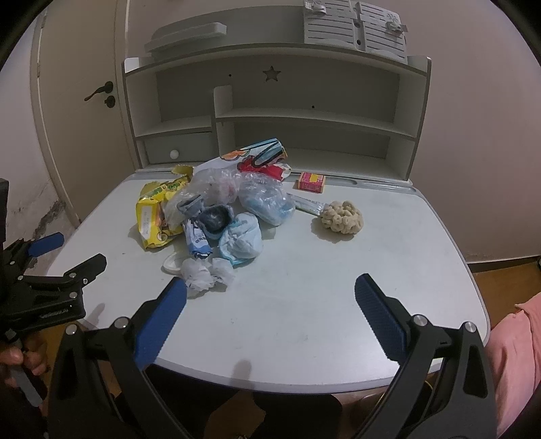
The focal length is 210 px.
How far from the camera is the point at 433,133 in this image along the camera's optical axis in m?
0.518

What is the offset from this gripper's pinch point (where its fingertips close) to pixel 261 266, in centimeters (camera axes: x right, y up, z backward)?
(-1.7, -2.2, -14.0)

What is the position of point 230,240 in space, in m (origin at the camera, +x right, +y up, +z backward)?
(-0.053, -0.023, -0.260)

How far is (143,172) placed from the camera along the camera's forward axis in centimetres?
49.5

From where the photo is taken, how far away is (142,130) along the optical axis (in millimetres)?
481

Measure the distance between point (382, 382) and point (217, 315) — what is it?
19.8 centimetres

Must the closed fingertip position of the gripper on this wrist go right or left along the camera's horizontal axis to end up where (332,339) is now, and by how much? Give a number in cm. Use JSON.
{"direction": "right", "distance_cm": 6.2}

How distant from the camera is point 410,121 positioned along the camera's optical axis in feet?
1.329

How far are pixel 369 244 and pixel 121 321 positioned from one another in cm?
31.7

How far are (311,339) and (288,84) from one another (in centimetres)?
57.4

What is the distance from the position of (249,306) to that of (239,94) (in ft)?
1.777

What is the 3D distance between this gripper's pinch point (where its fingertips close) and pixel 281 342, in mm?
108

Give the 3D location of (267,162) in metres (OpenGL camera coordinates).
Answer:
(-0.008, 0.090, -0.309)

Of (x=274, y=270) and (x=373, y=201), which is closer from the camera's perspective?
(x=274, y=270)

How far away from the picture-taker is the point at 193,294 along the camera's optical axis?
232 mm

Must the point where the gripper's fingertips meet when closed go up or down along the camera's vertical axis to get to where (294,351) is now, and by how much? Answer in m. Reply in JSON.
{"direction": "down", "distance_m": 0.096}

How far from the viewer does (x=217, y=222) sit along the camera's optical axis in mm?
275

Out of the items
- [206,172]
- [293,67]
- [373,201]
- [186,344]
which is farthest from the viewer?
[293,67]

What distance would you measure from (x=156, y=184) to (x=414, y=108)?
597 mm

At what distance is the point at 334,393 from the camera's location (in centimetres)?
14.7

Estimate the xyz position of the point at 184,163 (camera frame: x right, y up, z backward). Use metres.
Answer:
(-0.237, 0.157, -0.512)

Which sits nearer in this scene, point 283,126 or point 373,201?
point 373,201

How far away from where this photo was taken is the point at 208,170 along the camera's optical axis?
11.96 inches

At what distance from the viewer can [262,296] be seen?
235 millimetres

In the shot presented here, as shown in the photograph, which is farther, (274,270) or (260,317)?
(274,270)

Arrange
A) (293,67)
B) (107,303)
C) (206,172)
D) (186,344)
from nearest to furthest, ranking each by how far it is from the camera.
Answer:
(186,344)
(107,303)
(206,172)
(293,67)

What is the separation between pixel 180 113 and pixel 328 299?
2.114 feet
